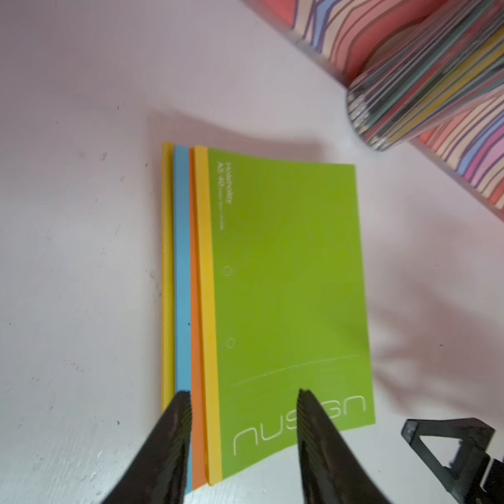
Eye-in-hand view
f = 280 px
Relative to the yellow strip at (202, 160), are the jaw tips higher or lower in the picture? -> lower
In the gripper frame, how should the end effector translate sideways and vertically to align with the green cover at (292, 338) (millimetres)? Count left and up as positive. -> (-39, -71)
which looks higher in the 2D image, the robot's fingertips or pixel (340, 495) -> the robot's fingertips
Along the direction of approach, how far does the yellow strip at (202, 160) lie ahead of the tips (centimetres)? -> 14.0
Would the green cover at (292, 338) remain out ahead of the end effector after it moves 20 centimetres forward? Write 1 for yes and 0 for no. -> 0
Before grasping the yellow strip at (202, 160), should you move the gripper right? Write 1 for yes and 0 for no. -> 0
